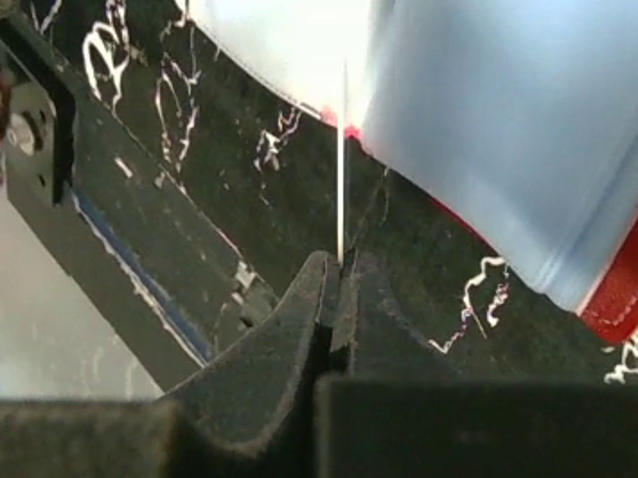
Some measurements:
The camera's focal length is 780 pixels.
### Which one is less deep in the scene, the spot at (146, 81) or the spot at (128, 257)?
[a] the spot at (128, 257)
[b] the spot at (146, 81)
[b] the spot at (146, 81)

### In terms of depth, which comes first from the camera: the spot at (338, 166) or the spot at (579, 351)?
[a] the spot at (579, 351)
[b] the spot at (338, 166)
[a] the spot at (579, 351)

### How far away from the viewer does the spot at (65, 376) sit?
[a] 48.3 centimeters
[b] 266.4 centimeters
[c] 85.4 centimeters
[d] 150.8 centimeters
[a] 48.3 centimeters

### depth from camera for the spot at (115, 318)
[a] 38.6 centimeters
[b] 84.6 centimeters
[a] 38.6 centimeters

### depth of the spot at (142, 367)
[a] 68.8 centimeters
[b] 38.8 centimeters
[b] 38.8 centimeters

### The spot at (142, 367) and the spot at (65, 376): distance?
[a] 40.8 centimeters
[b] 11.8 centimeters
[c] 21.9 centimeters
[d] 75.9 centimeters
[b] 11.8 centimeters

